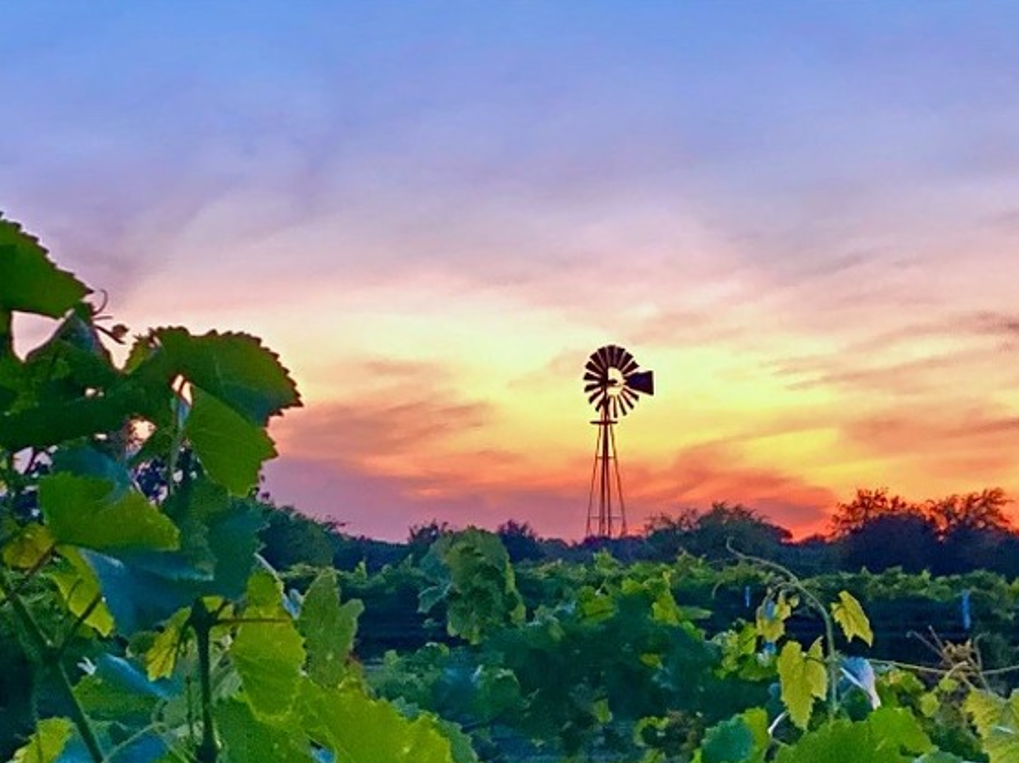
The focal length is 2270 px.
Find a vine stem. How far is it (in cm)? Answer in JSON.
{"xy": [819, 610], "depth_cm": 289.2}
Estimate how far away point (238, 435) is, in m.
1.176
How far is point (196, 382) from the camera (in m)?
1.165
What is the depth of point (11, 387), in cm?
116.8
